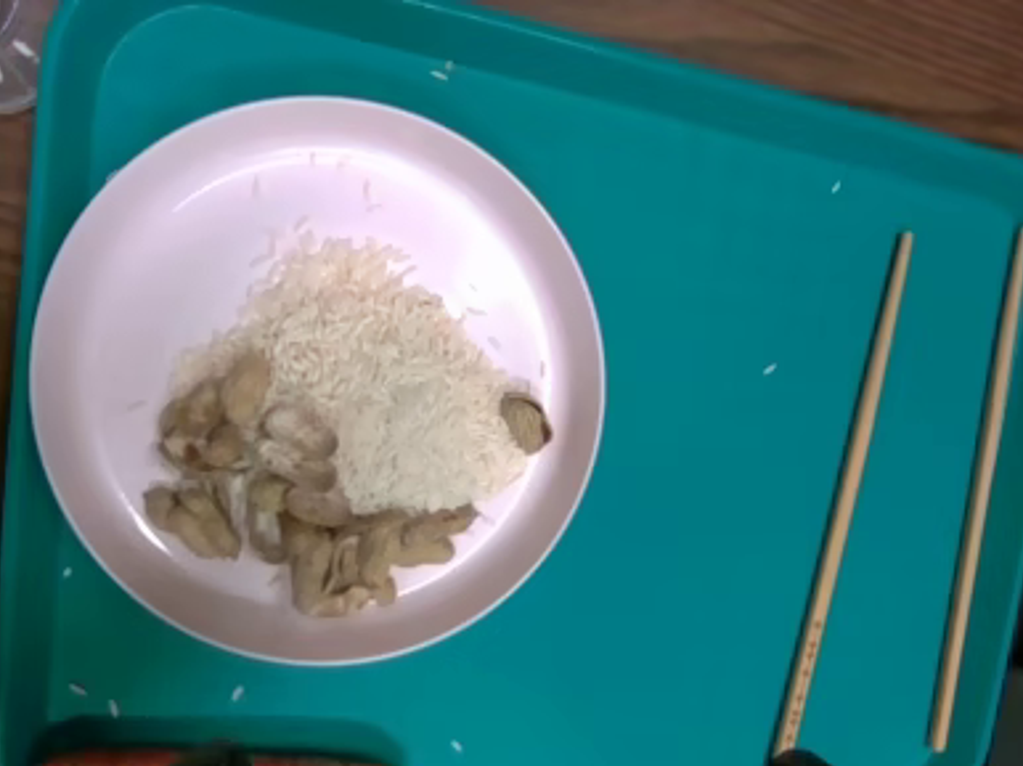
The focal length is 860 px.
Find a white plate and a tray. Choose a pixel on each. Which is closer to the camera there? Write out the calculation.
White plate: pixel (335, 168), depth ≈ 28.5 cm
Tray: pixel (571, 727), depth ≈ 34.8 cm
Comparison: 28.5 < 34.8
Closer to the camera: white plate
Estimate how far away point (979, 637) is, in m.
0.396
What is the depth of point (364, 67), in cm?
29.0
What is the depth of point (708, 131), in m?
0.328
